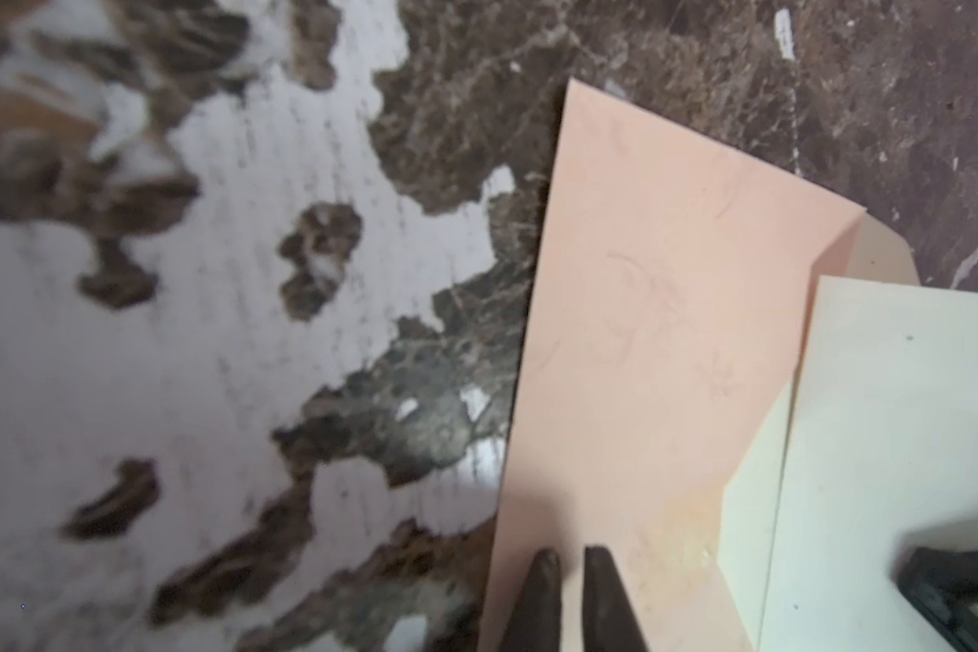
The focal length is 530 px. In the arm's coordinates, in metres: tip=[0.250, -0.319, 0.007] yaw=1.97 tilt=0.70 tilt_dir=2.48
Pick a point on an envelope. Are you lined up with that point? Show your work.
Envelope: pixel (649, 336)
Going straight down, the gripper lands at: (548, 566)
Error right in the image ≈ 0.024 m
Error up in the image ≈ 0.037 m
Image right, in the arm's axes = (cos(yaw), sin(yaw)) = (cos(1.97), sin(1.97)) = (-0.389, 0.921)
Image up, in the arm's axes = (-sin(yaw), cos(yaw)) = (-0.921, -0.389)
Move = error right · image right + error up · image up = 0.024 · (-0.389, 0.921) + 0.037 · (-0.921, -0.389) = (-0.043, 0.008) m
Target = tip + move = (0.250, -0.319) + (-0.043, 0.008) = (0.207, -0.311) m
Length of the move = √((-0.043)² + 0.008²) = 0.044 m
Lined up (within 0.02 m)? 0.044 ≥ 0.02, so no
